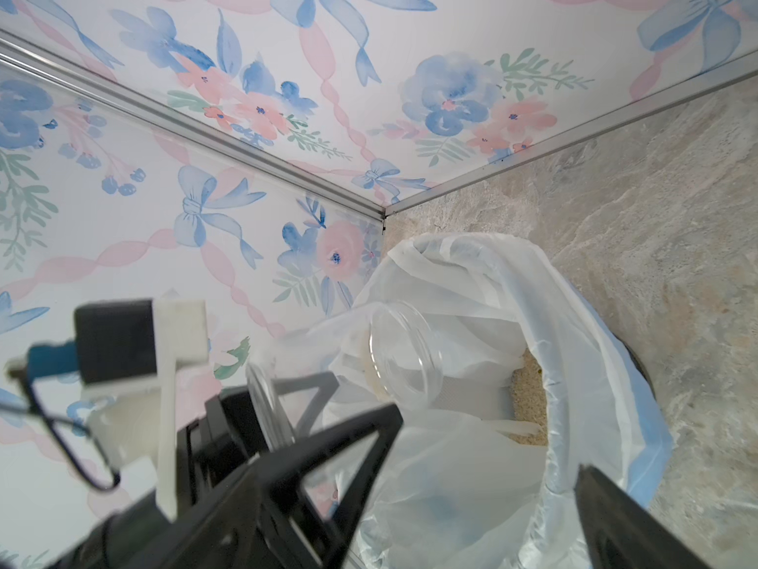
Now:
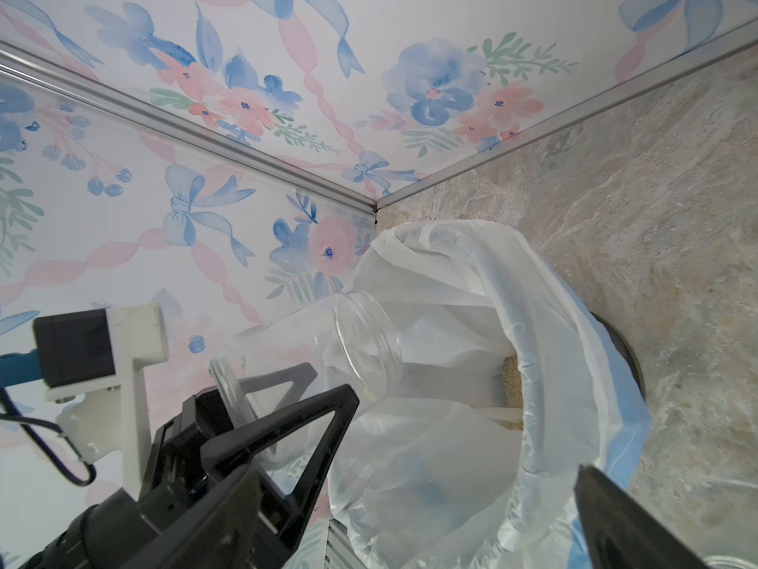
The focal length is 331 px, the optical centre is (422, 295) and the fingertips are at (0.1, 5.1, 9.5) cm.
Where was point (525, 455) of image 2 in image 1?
[550, 474]
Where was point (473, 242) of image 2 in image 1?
[496, 256]
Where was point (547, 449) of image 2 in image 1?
[571, 469]
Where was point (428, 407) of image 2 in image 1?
[438, 418]
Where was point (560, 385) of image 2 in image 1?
[583, 404]
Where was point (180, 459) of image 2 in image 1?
[212, 470]
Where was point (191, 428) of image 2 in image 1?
[223, 436]
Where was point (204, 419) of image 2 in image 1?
[232, 425]
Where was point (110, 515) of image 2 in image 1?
[132, 526]
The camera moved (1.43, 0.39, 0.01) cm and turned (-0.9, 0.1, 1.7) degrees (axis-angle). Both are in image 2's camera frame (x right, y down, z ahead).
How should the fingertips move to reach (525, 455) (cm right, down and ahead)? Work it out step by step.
Same point in image 1: (550, 474)
Lens distortion: small
Corrected for the turn = (550, 474) rotated by (0.9, -0.1, -1.7) degrees = (553, 463)
Parallax in x = 553 - 525 = 28 px
Pixels from centre = 553 - 422 = 131 px
Depth = (focal length * move right - pixels from centre * move ahead) / parallax = (331 * 1.43 - 131 * 0.01) / 28 = (473.33 - 1.31) / 28 = 472.02 / 28 = 16.9 cm
Right of the camera: about 5.3 cm
Down from the camera: about 7.6 cm
Offset = (right, down, depth) - fingertips = (5.3, 7.6, 16.9) - (0.1, 5.1, 9.5) = (5.2, 2.5, 7.4) cm
Between the fingers? no
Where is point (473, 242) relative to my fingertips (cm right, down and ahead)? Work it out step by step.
Same point in image 1: (496, 256)
Lens distortion: small
Corrected for the turn = (496, 256) rotated by (0.9, -0.1, -1.7) degrees = (494, 249)
Parallax in x = 494 - 473 = 21 px
Pixels from centre = 494 - 422 = 72 px
Depth = (focal length * move right - pixels from centre * move ahead) / parallax = (331 * 1.43 - 72 * 0.01) / 21 = (473.33 - 0.72) / 21 = 472.61 / 21 = 22.5 cm
Right of the camera: about 3.5 cm
Down from the camera: about -3.4 cm
Offset = (right, down, depth) - fingertips = (3.5, -3.4, 22.5) - (0.1, 5.1, 9.5) = (3.4, -8.5, 13.0) cm
Between the fingers? no
